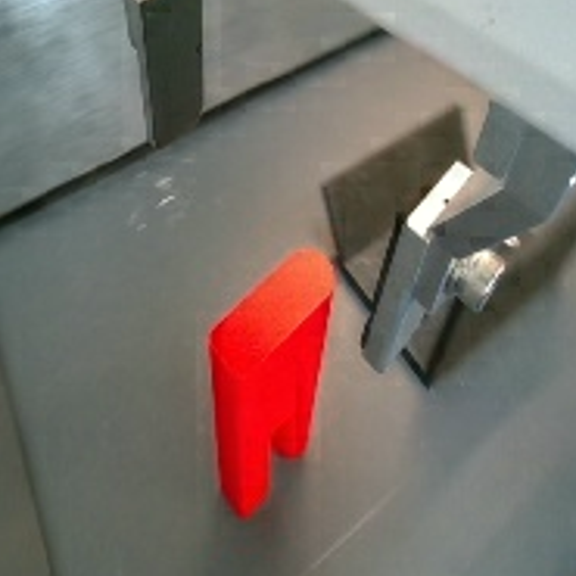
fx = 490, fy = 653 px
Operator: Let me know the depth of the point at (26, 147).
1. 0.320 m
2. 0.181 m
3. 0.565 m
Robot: 1
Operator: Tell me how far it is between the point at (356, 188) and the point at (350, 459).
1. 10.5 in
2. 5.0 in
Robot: 2
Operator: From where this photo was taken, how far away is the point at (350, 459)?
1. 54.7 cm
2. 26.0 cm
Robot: 2
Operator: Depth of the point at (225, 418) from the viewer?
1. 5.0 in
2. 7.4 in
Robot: 2
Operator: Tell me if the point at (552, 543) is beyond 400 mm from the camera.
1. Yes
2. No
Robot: 2
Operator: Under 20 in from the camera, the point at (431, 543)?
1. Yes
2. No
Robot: 1
